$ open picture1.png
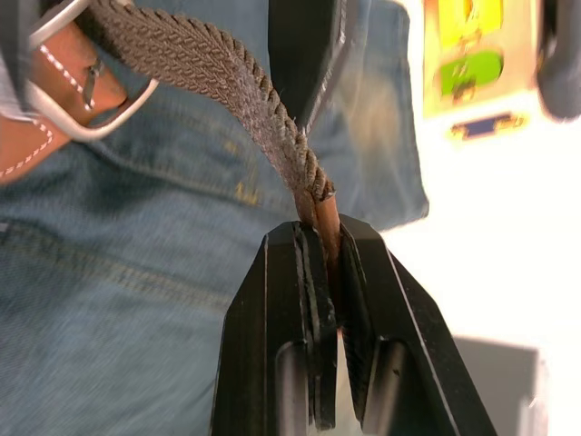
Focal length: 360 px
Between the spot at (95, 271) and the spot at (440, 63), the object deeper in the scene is the spot at (440, 63).
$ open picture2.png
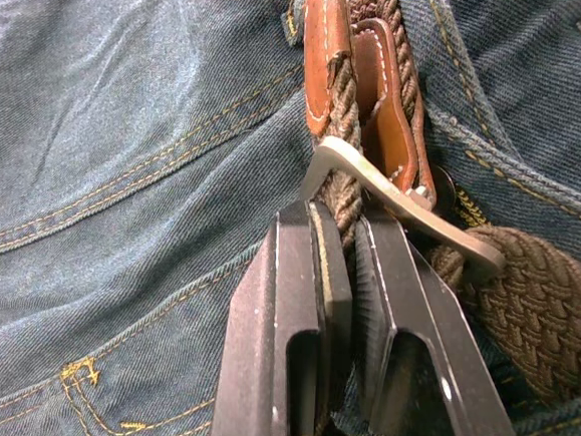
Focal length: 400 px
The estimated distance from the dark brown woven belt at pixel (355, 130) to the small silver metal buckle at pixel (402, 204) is 2 centimeters.
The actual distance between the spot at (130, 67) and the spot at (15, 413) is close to 15 centimeters.
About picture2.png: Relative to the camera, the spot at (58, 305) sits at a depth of 16 centimeters.
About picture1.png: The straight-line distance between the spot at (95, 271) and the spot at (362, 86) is 34 centimeters.
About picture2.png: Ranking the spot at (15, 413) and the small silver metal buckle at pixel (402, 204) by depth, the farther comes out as the spot at (15, 413).
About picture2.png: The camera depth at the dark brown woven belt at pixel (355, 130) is 8 centimeters.
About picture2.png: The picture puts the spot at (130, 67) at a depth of 18 centimeters.
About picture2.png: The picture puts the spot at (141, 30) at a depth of 18 centimeters.
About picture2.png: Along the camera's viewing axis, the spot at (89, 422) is 15 centimeters out.
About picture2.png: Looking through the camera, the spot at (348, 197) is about 8 centimeters away.
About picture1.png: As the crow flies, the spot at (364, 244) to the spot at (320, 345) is 2 centimeters.
